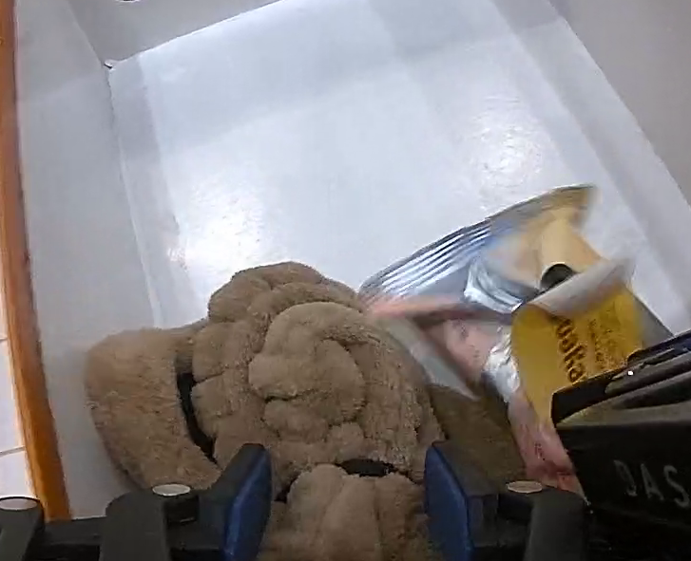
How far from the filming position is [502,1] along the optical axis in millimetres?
305

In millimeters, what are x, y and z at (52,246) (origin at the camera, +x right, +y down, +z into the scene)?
(-76, -9, 172)

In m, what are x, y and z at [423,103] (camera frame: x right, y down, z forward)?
(0.032, -0.073, 0.286)

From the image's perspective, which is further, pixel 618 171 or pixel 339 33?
pixel 339 33

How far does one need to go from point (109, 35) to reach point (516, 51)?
0.602ft

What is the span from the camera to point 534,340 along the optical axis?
0.181 meters

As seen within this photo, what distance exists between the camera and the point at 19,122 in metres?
0.176

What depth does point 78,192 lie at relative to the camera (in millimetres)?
211

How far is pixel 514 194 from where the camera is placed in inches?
10.41

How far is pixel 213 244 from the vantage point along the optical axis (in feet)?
0.888

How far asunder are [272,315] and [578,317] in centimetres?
8.3

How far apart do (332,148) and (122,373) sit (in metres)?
0.150

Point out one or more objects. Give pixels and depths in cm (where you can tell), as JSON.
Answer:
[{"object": "bag", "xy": [545, 304]}, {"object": "brown plush slipper", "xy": [292, 378], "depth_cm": 15.4}]

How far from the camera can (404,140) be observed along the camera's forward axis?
11.02 inches

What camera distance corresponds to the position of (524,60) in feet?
0.952

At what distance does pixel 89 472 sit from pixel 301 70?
21.0 centimetres

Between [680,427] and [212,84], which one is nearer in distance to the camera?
[680,427]

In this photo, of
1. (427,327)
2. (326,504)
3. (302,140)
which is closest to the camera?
(326,504)
